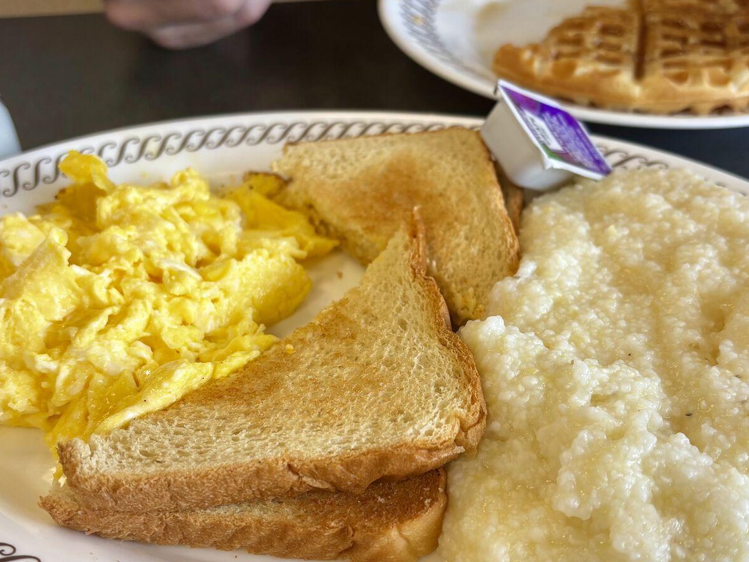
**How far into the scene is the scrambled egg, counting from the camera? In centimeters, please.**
31.5 cm

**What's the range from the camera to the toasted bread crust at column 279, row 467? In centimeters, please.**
28.2 cm

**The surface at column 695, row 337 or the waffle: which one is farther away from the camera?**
The waffle

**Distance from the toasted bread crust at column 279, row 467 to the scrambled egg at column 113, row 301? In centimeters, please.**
7.3 cm

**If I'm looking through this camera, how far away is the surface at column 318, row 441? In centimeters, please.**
28.8 cm

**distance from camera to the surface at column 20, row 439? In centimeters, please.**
30.6 cm

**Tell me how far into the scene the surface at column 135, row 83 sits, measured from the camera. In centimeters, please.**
45.0 cm

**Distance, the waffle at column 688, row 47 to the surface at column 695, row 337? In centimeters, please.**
18.5 cm

